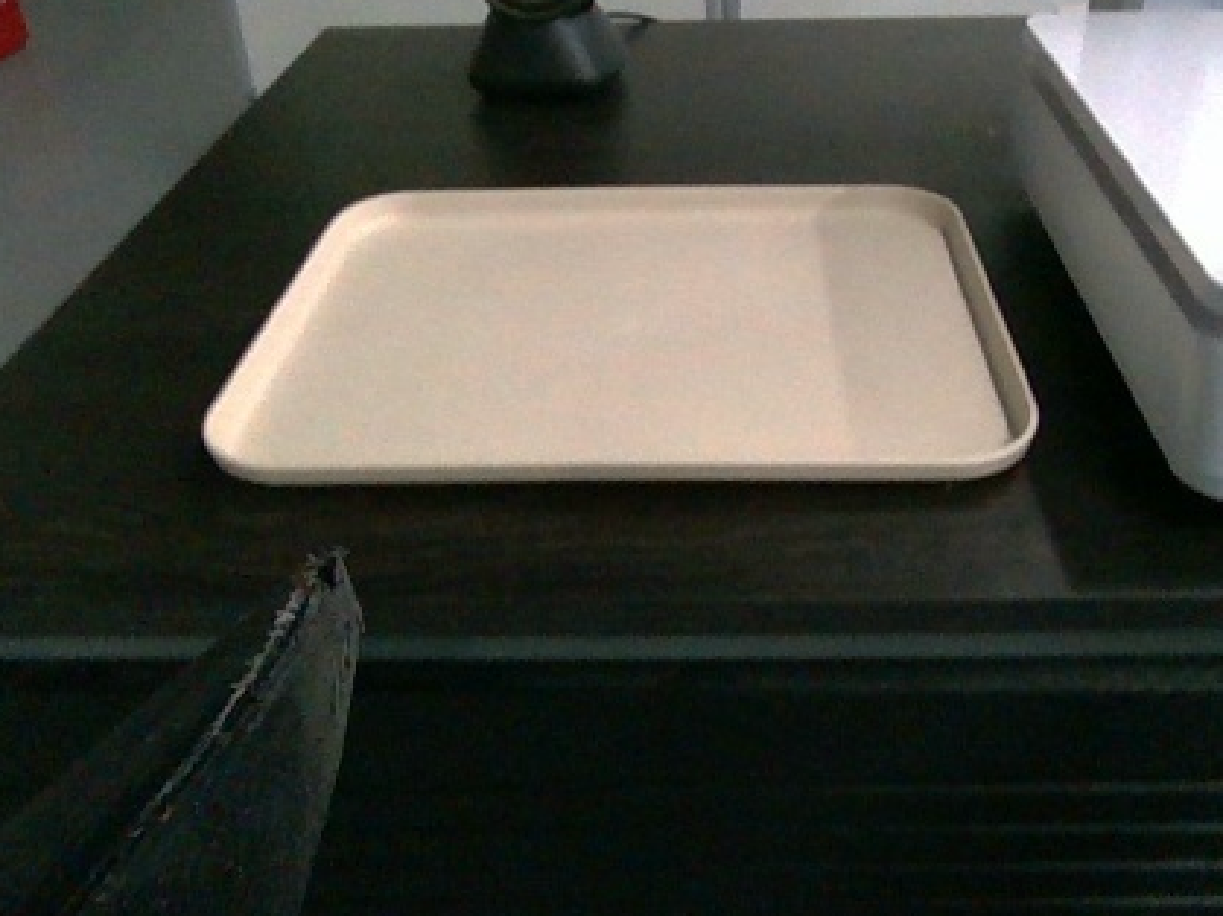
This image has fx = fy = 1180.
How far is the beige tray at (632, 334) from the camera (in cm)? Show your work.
Physical span ≈ 30.3 cm
Endpoints: (257, 337), (1004, 332)
Span in the image = √((1004 − 257)² + (337 − 332)²) = 747 px
Distance = focal length × physical span / span in the image = 1180 × 30.3 / 747 = 47.9 cm
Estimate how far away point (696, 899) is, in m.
0.40
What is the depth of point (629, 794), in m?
0.38
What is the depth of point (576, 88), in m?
0.73
